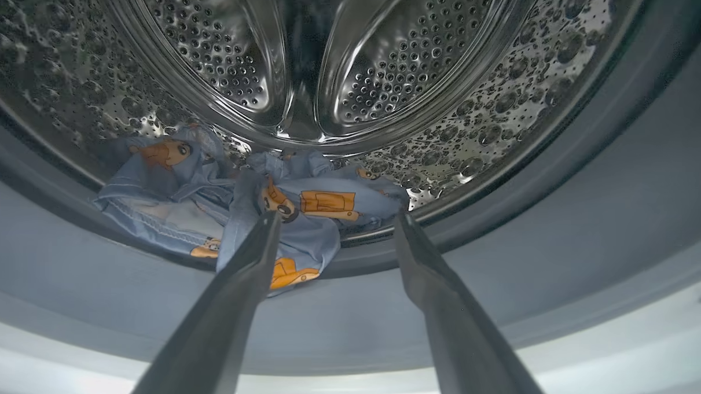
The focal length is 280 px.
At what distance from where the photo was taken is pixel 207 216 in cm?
19.5

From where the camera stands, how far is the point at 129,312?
16.0 centimetres

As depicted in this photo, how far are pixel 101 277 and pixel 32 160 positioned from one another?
3.48 inches

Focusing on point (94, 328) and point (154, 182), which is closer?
point (94, 328)

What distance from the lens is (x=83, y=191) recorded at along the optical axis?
0.179 metres

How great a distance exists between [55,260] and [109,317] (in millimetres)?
47

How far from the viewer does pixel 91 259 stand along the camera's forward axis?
16.5 cm

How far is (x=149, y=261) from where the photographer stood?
0.593 feet

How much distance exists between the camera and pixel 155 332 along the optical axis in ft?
0.524

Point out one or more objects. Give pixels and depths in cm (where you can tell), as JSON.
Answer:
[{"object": "gasket", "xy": [499, 247]}, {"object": "drum", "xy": [413, 56]}, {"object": "clothes", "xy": [175, 201], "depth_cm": 19.2}]

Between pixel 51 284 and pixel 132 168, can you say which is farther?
pixel 132 168

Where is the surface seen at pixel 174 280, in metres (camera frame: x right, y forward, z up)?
(-0.113, 0.180, -0.054)

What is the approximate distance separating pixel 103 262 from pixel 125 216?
0.100ft

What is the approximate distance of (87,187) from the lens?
7.13 inches

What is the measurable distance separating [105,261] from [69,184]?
0.193 ft

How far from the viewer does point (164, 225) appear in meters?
0.183

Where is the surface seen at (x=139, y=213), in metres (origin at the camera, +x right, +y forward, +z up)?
(-0.139, 0.181, -0.011)
